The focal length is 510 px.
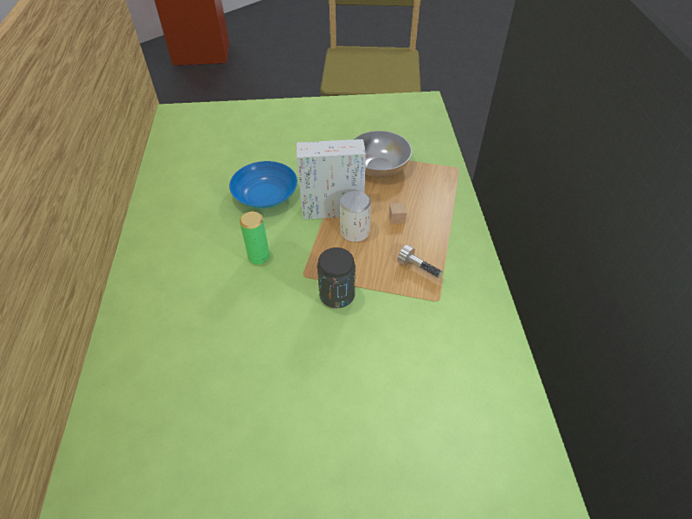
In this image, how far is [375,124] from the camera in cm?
160.7

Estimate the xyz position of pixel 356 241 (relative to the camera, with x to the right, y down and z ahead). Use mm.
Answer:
(27, -44, 1276)

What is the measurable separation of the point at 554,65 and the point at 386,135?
471mm

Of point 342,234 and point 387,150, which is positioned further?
point 387,150

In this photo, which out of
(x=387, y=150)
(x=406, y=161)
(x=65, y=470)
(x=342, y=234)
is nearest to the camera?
(x=65, y=470)

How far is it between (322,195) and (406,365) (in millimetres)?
472

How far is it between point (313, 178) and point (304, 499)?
69.9 centimetres

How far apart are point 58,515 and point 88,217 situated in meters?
0.59

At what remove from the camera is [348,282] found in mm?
1087

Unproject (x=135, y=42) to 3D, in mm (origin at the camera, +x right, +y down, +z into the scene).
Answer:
(-616, -634, 1503)

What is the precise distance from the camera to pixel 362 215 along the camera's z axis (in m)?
1.21

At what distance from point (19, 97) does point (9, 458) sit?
0.60 m

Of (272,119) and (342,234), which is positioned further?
(272,119)

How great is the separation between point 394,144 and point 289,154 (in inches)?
12.20

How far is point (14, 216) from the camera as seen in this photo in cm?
85.8

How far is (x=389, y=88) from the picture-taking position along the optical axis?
88.34 inches

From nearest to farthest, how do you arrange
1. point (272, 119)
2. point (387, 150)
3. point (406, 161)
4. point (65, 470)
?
point (65, 470) → point (406, 161) → point (387, 150) → point (272, 119)

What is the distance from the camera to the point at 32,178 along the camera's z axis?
0.92 m

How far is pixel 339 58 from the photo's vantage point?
241.5cm

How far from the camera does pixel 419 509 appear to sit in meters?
0.88

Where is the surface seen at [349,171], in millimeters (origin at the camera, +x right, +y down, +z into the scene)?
(7, -209, 1223)

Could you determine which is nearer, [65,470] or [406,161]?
[65,470]

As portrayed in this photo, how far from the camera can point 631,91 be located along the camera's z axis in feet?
3.26
